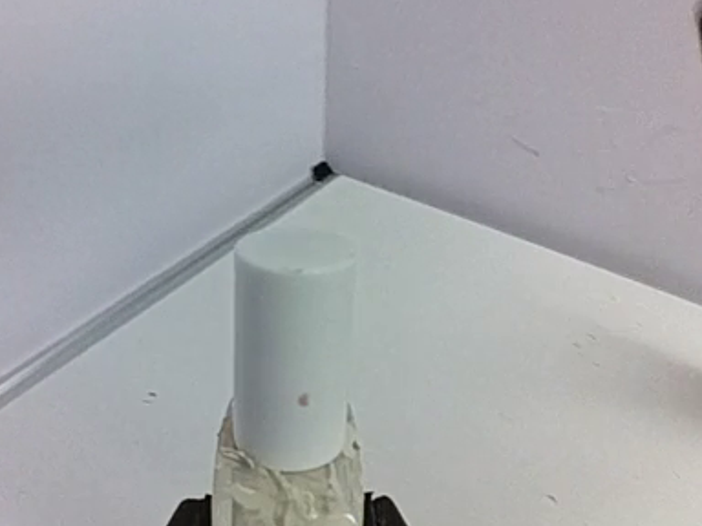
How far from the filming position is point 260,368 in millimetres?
78

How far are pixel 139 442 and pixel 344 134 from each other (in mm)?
560

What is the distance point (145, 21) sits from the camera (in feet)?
1.837

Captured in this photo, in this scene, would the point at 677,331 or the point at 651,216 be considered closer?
the point at 677,331

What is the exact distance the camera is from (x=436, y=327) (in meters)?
0.647

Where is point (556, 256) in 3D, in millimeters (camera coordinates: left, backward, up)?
(-259, -758, 5)

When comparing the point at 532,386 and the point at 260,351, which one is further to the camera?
the point at 532,386

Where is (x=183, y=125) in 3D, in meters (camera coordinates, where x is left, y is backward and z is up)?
(0.186, -0.663, 0.153)

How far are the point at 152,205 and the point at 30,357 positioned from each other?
21.7 centimetres

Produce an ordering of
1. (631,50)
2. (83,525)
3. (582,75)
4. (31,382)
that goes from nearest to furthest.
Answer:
(83,525) → (31,382) → (631,50) → (582,75)

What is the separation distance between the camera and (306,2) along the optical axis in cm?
76.8

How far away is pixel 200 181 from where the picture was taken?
0.725m

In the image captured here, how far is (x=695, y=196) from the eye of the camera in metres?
0.661

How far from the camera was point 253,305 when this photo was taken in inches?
2.99

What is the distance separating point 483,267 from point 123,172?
0.427 m

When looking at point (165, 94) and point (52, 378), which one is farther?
point (165, 94)

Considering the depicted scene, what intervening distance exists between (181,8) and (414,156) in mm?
394

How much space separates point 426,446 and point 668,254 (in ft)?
1.366

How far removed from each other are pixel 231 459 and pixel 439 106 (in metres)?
0.764

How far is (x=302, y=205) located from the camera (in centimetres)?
83.8

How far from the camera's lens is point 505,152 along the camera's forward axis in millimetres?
778

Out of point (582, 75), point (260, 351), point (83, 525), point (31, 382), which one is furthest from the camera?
point (582, 75)

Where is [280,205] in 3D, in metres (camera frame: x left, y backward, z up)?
(0.097, -0.854, 0.079)
